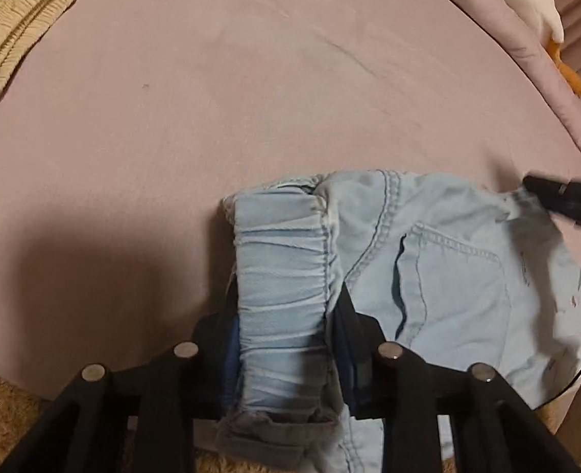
Q1. Does the photo show a pink bed? Reply YES or NO.
A1. YES

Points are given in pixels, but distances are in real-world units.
Q2. Next, the distance between the point at x=314, y=66 and the point at x=363, y=265.
A2. 133 mm

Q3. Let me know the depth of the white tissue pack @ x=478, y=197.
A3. White tissue pack not found

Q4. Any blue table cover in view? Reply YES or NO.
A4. NO

Q5. Please determine how far apart the point at x=236, y=205 and the point at x=84, y=81 are.
A5. 107 mm

